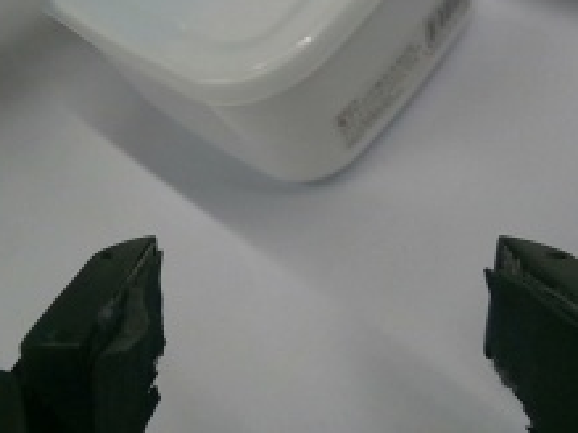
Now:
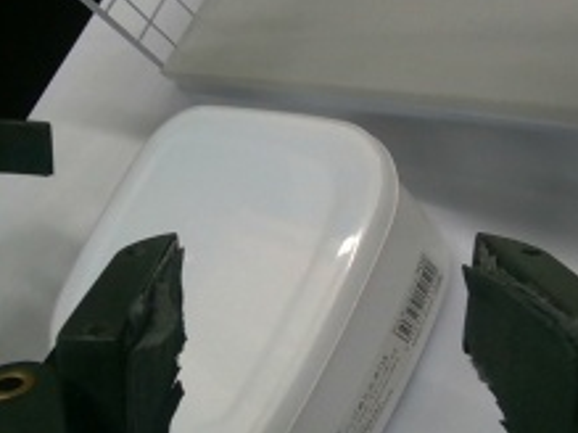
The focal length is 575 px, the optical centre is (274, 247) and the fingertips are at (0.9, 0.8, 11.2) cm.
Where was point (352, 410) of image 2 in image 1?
[370, 85]
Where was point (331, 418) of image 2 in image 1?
[350, 83]
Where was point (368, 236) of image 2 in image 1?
out of view
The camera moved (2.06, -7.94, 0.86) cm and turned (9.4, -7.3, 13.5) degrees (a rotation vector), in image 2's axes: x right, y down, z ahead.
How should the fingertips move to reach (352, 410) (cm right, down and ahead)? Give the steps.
Match in image 1: (370, 85)
Lens distortion: small
Corrected for the turn = (370, 85) rotated by (-9.4, 7.3, -13.5) degrees = (412, 154)
Disparity in y = 154 - 410 = -256 px
Pixels from centre = 154 - 247 = -93 px
Depth = (focal length * move down - pixels from centre * move ahead) / disparity = (575 * (-7.94) - (-93) * 0.86) / (-256) = (-4565.5 - (-79.98)) / (-256) = -4485.52 / (-256) = 17.5 cm
Right of the camera = (x - centre x) * depth / focal length = (352 - 274) * 17.5 / 575 = 2.4 cm
Down from the camera = (y - centre y) * depth / focal length = (410 - 247) * 17.5 / 575 = 5.0 cm
From the fingertips = (right, down, depth) - fingertips = (2.4, 5.0, 17.5) - (0.9, 0.8, 11.2) = (1.5, 4.2, 6.3) cm
Between the fingers? no
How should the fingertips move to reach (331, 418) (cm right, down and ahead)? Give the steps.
Match in image 1: (350, 83)
Lens distortion: small
Corrected for the turn = (350, 83) rotated by (-9.4, 7.3, -13.5) degrees = (392, 157)
Disparity in y = 157 - 418 = -261 px
Pixels from centre = 157 - 247 = -90 px
Depth = (focal length * move down - pixels from centre * move ahead) / disparity = (575 * (-7.94) - (-90) * 0.86) / (-261) = (-4565.5 - (-77.4)) / (-261) = -4488.1 / (-261) = 17.2 cm
Right of the camera = (x - centre x) * depth / focal length = (331 - 274) * 17.2 / 575 = 1.7 cm
Down from the camera = (y - centre y) * depth / focal length = (418 - 247) * 17.2 / 575 = 5.1 cm
From the fingertips = (right, down, depth) - fingertips = (1.7, 5.1, 17.2) - (0.9, 0.8, 11.2) = (0.8, 4.3, 6.0) cm
Between the fingers? no
